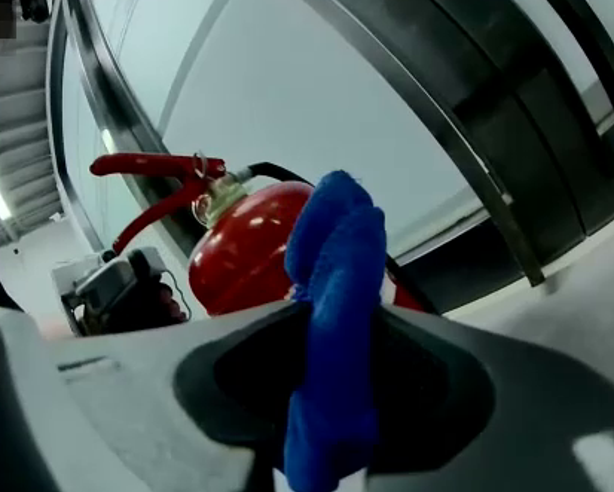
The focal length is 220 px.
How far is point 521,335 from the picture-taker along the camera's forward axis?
260 mm

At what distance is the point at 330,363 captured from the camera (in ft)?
0.295

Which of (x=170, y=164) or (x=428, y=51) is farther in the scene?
(x=428, y=51)

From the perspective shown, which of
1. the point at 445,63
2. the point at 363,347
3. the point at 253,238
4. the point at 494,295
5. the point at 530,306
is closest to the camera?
the point at 363,347

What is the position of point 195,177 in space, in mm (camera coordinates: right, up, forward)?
(-91, 51, 168)

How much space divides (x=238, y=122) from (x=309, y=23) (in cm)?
25.5

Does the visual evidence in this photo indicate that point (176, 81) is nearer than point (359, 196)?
No

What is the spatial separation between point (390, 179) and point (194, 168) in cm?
30.7

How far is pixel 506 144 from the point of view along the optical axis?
0.753 ft

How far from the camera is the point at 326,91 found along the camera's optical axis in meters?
0.322

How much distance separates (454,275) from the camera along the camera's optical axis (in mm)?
377

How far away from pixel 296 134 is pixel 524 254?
0.426 metres

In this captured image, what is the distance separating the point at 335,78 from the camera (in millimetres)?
302

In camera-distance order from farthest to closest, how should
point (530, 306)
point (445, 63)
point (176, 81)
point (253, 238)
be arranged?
point (176, 81), point (530, 306), point (445, 63), point (253, 238)

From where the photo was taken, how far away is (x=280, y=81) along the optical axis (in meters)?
0.348

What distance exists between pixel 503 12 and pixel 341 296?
0.413 metres

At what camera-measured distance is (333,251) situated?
0.098 m

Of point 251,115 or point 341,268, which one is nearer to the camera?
point 341,268

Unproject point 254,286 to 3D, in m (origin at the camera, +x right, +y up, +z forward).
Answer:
(-0.033, -0.026, 0.144)

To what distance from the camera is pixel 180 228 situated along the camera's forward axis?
0.657 meters

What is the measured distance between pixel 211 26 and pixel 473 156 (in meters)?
0.587

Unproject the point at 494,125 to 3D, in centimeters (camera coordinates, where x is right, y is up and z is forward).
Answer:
(27.1, 16.4, 22.5)

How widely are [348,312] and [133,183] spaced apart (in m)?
0.829
